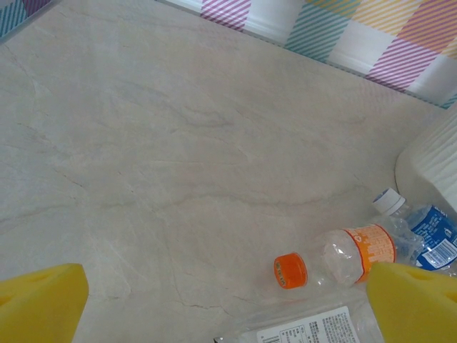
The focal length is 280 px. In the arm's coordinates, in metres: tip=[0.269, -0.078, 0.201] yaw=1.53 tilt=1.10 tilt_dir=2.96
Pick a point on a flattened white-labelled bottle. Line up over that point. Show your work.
Flattened white-labelled bottle: at (307, 332)
Spot straight below the gripper: (168, 336)
Gap right in the picture ≈ 0.102 m
Gap up in the picture ≈ 0.000 m
Picture right, in the arm's axes = (cos(yaw), sin(yaw)) = (cos(1.53), sin(1.53)) = (0.041, 0.999)
Picture up, in the arm's axes = (-sin(yaw), cos(yaw)) = (-0.999, 0.041)
Move = gap right × picture right + gap up × picture up = 0.102 × (0.041, 0.999) + 0.000 × (-0.999, 0.041) = (0.004, 0.102) m
Target = tip + move = (0.269, -0.078) + (0.004, 0.102) = (0.273, 0.024) m
Distance to move = √(0.004² + 0.102²) = 0.102 m
Already lined up (within 0.02 m)? 0.102 ≥ 0.02, so no
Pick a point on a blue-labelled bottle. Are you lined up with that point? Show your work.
Blue-labelled bottle: at (432, 239)
Spot straight below the gripper: (168, 336)
Gap right in the picture ≈ 0.260 m
Gap up in the picture ≈ 0.088 m
Picture right, in the arm's axes = (cos(yaw), sin(yaw)) = (cos(1.53), sin(1.53)) = (0.041, 0.999)
Picture up, in the arm's axes = (-sin(yaw), cos(yaw)) = (-0.999, 0.041)
Move = gap right × picture right + gap up × picture up = 0.260 × (0.041, 0.999) + 0.088 × (-0.999, 0.041) = (-0.077, 0.263) m
Target = tip + move = (0.269, -0.078) + (-0.077, 0.263) = (0.192, 0.185) m
Distance to move = √((-0.077)² + 0.263²) = 0.274 m
Lined up (within 0.02 m)? 0.274 ≥ 0.02, so no
